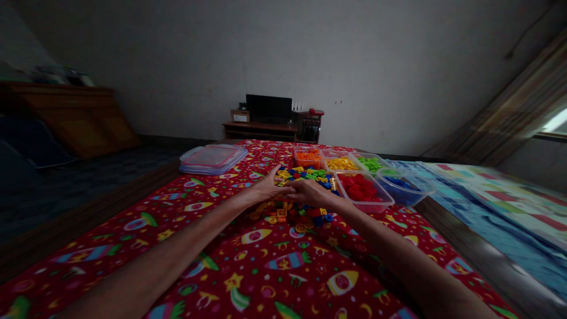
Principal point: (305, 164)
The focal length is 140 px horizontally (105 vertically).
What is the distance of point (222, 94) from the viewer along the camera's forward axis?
1666 millimetres

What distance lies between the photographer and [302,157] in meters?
0.518

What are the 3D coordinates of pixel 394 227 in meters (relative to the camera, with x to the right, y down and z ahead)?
(0.210, 0.197, 0.327)

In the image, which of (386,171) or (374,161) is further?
(374,161)

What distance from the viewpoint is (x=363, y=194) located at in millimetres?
383

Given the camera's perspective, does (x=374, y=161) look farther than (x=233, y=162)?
Yes

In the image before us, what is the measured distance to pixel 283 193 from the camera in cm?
29.8

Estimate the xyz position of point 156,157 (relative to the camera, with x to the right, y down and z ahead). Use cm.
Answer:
(-186.5, -9.7, 175.6)

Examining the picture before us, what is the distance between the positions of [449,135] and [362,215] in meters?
2.721

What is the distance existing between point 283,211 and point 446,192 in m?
1.270

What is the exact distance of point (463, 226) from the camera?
362 millimetres

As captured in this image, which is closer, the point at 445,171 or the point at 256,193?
the point at 256,193

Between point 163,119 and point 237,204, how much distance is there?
2.271 metres

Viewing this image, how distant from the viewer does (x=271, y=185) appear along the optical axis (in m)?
0.297

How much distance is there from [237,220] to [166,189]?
9.72 inches

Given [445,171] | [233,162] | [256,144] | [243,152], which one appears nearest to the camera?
[233,162]

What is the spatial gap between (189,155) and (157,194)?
18.8 cm

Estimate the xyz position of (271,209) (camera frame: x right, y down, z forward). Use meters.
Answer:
(-0.081, 0.148, 0.339)

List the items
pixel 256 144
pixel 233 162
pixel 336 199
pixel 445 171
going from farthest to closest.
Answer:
1. pixel 445 171
2. pixel 256 144
3. pixel 233 162
4. pixel 336 199

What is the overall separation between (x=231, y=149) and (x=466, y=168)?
222.5cm

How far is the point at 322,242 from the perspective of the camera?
274 millimetres

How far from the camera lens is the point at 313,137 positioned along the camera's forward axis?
1625 mm

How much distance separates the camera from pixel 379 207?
359 millimetres
